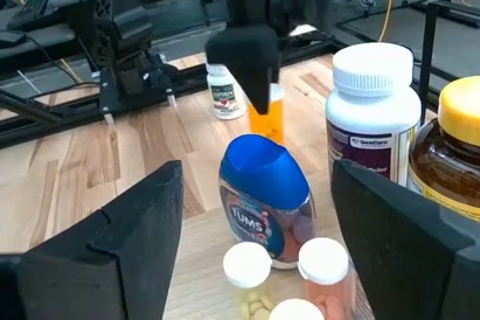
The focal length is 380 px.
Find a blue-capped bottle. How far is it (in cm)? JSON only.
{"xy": [265, 193], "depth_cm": 23.2}
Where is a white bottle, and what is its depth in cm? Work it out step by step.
Location: (373, 108)
Edges: (326, 104), (418, 117)
Span in pixels = √((418 − 326)² + (117 − 104)²) = 93 px
Actual span ≈ 5.9 cm
Depth = focal length × actual span / span in pixels = 380 × 5.9 / 93 = 24.1 cm
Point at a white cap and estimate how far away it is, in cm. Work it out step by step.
Location: (373, 64)
Edges: (333, 69), (411, 69)
Span in pixels = 411 − 333 = 78 px
Actual span ≈ 4.8 cm
Depth = focal length × actual span / span in pixels = 380 × 4.8 / 78 = 23.4 cm
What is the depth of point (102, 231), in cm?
6.4
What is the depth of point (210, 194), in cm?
41.5
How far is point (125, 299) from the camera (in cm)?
6.1
